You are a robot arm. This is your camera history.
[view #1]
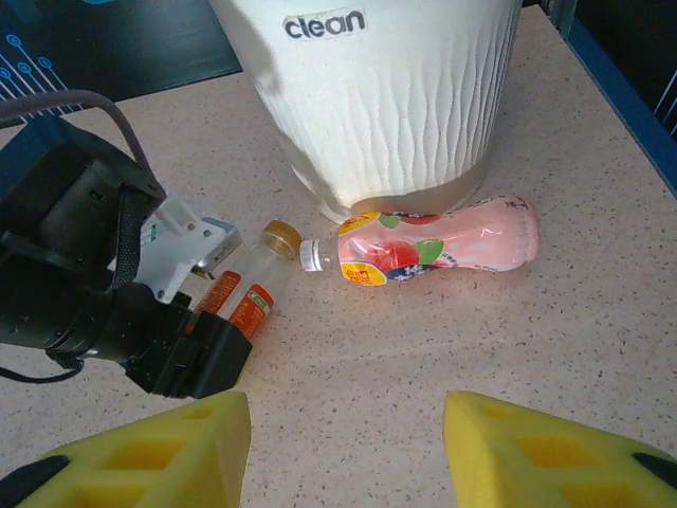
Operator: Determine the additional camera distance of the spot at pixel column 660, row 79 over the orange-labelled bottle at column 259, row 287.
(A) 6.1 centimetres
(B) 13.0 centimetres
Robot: A
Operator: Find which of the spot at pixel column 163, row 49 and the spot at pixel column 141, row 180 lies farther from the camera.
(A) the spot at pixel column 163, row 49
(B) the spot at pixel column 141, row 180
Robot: A
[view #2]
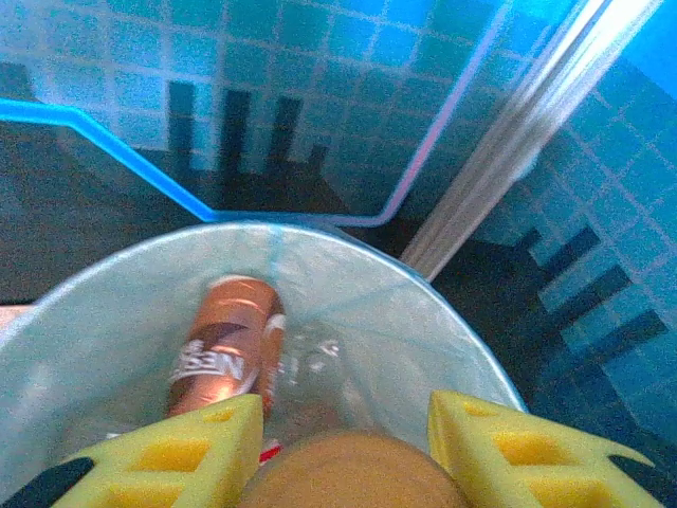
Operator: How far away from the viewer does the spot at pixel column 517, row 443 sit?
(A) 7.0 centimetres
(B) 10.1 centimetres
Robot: A
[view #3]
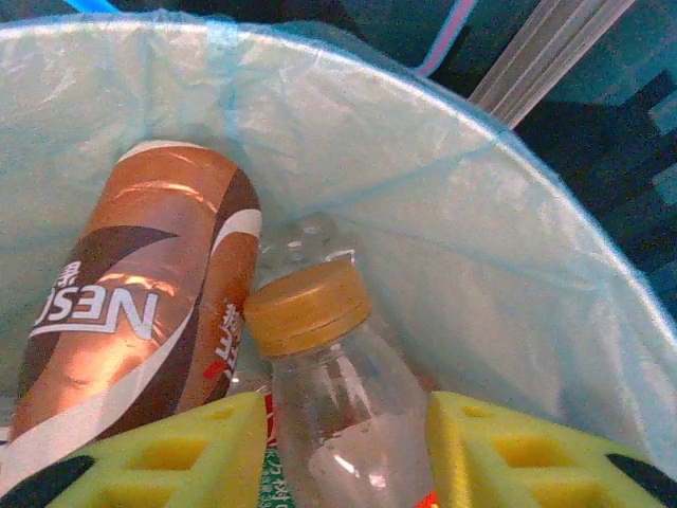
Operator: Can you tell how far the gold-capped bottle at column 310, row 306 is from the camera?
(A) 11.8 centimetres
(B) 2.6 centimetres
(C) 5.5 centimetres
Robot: A
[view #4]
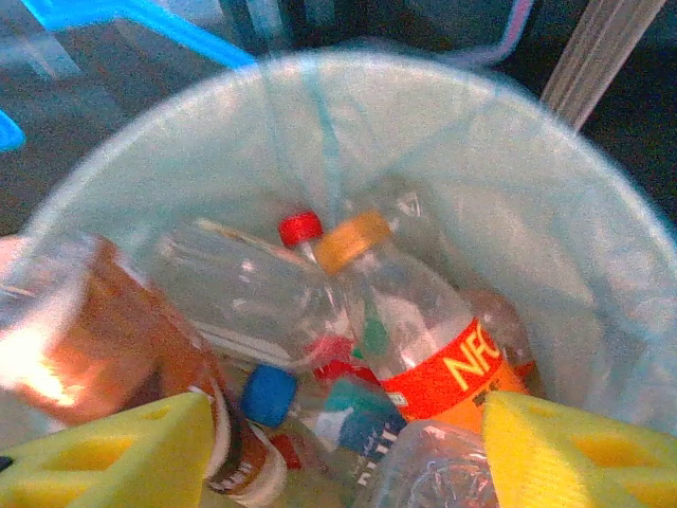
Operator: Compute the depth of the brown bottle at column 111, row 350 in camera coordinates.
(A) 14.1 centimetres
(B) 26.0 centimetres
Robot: A
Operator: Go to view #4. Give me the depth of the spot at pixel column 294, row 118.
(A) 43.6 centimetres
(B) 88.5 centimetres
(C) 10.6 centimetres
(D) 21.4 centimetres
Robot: D
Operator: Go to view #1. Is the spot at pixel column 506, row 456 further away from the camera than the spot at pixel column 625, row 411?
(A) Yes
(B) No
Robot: B
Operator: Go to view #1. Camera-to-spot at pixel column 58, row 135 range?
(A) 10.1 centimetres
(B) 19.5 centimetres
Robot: B
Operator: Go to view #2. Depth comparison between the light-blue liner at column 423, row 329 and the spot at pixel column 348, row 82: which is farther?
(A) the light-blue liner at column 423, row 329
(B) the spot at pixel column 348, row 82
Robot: B
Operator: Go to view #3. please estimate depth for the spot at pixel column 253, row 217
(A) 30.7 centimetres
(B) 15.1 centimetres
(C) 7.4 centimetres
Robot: B
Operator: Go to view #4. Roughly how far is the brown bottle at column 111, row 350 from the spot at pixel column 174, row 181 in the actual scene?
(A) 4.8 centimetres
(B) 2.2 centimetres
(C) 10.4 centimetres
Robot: C
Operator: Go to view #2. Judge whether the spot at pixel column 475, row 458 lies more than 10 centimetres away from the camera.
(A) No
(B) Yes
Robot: A
